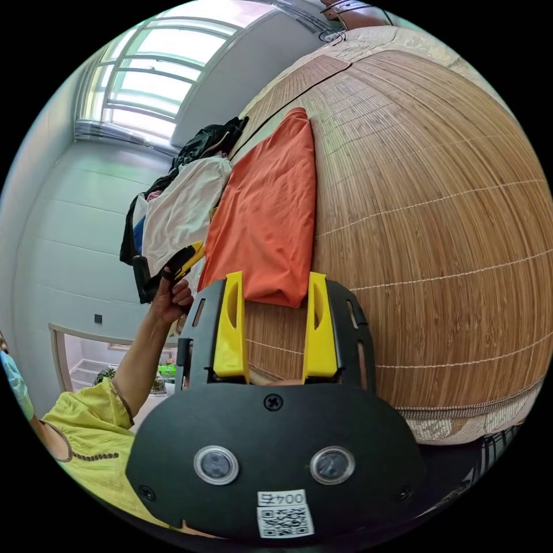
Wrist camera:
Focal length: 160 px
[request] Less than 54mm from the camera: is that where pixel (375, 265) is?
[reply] No.
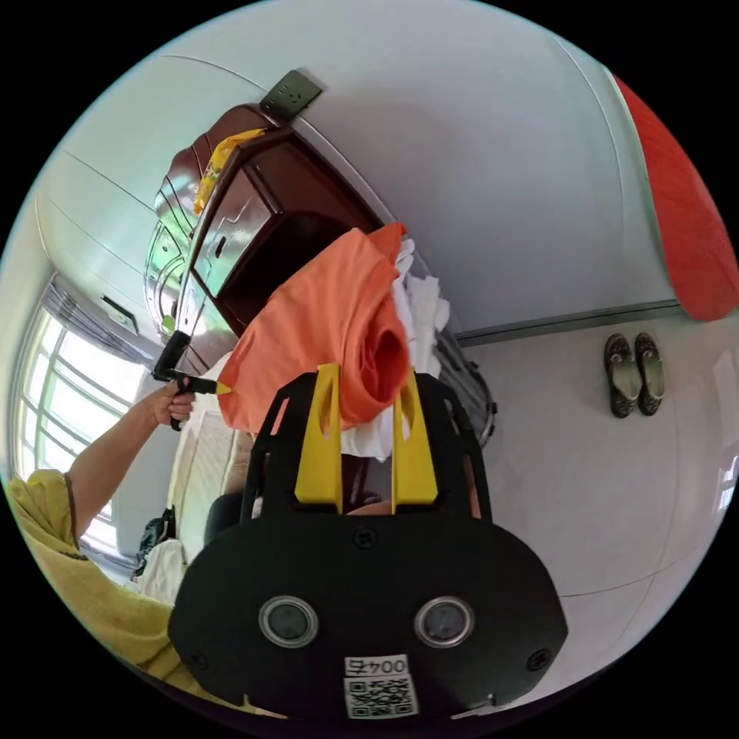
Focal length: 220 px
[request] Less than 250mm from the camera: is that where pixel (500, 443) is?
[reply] No.
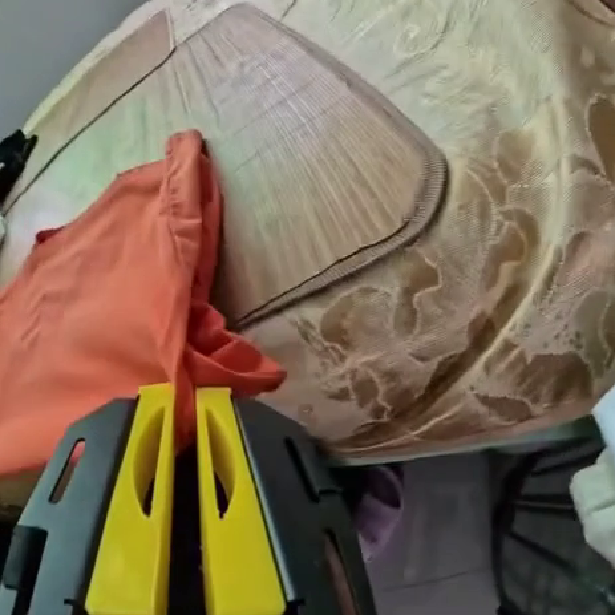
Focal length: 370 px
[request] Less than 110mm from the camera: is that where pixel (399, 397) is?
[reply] No.
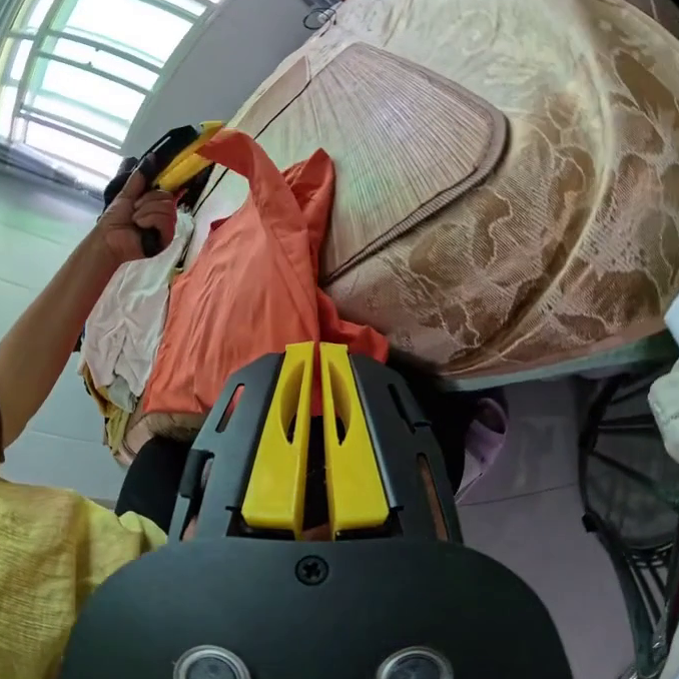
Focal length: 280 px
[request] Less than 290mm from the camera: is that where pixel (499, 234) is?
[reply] Yes.
